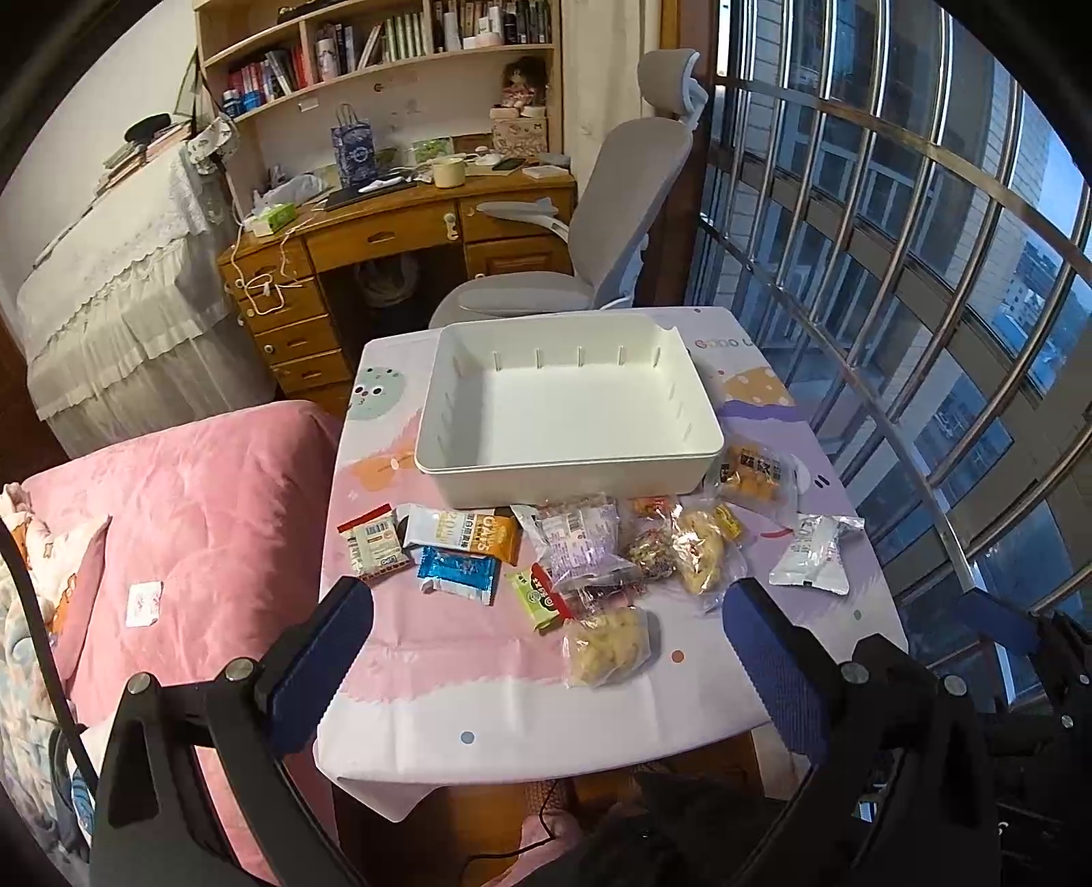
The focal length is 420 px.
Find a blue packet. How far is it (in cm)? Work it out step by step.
Position in the image: (456, 573)
Edge pixels: (452, 594), (460, 553)
Size in pixels = √((460 − 452)² + (594 − 553)²) = 42 px
Real size ≈ 4.2 cm
Depth = focal length × real size / size in pixels = 420 × 4.2 / 42 = 42.0 cm
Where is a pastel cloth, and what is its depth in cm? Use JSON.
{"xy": [478, 709], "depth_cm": 33.8}
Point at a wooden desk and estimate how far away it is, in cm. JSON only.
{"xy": [381, 232], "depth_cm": 105.2}
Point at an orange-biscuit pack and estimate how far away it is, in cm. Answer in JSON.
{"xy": [751, 475], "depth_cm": 42.9}
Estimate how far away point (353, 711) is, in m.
0.33
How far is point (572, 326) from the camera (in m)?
0.55
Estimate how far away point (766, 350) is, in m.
0.75
